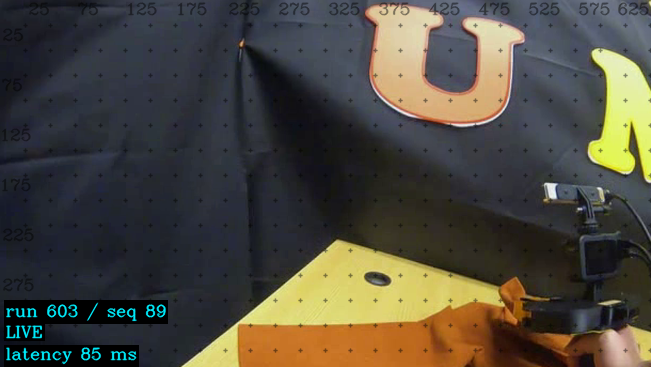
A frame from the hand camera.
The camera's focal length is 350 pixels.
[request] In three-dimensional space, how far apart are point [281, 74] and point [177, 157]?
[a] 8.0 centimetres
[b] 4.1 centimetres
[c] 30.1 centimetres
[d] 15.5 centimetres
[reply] c
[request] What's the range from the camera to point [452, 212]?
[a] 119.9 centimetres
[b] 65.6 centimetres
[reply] b
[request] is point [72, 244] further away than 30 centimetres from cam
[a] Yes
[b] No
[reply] a
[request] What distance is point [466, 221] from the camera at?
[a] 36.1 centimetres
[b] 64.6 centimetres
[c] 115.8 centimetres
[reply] b
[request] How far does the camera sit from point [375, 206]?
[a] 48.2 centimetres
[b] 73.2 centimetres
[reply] b
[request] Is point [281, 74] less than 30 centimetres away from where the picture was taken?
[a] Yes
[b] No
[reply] b
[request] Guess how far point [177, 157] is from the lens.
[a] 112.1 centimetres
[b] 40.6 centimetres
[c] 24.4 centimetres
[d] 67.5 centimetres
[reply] d
